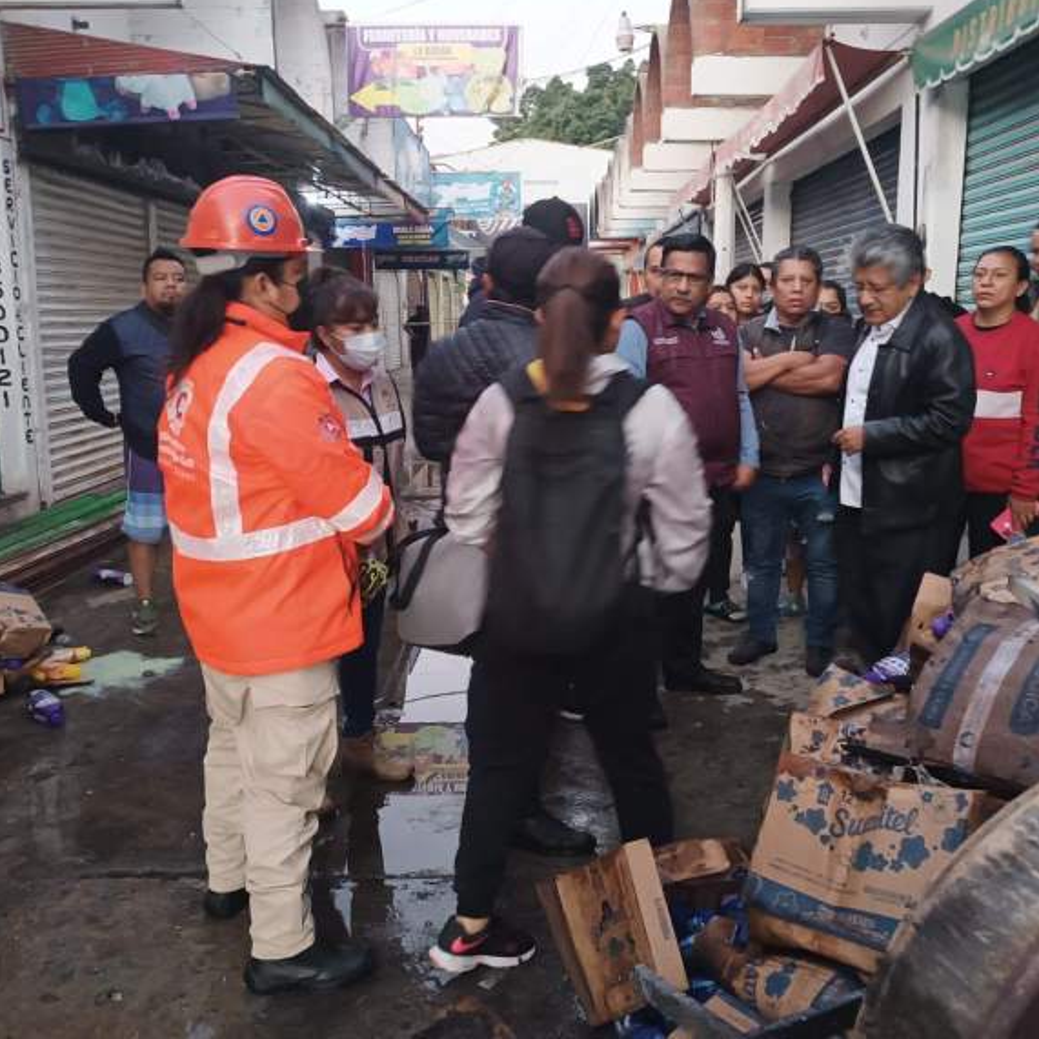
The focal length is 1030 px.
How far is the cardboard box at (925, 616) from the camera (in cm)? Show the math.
Endpoints: (934, 573), (908, 650)
Physical size ≈ 28.9 cm
Apparent size = √((934 - 908)² + (650 - 573)²) = 81 px
Depth = focal length · physical size / apparent size = 1030 · 28.9 / 81 = 367.5 cm
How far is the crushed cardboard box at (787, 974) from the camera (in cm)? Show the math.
Endpoints: (693, 937), (840, 1004)
Physical size ≈ 35.4 cm
Apparent size = √((840 - 693)² + (1004 - 937)²) = 162 px
Depth = focal length · physical size / apparent size = 1030 · 35.4 / 162 = 225.1 cm
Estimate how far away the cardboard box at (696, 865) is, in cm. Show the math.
Endpoints: (657, 866), (745, 854)
Physical size ≈ 22.6 cm
Apparent size = √((745 - 657)² + (866 - 854)²) = 89 px
Depth = focal length · physical size / apparent size = 1030 · 22.6 / 89 = 261.6 cm
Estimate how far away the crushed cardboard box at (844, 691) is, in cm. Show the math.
Endpoints: (811, 691), (895, 691)
Physical size ≈ 27.0 cm
Apparent size = 895 - 811 = 84 px
Depth = focal length · physical size / apparent size = 1030 · 27.0 / 84 = 331.1 cm
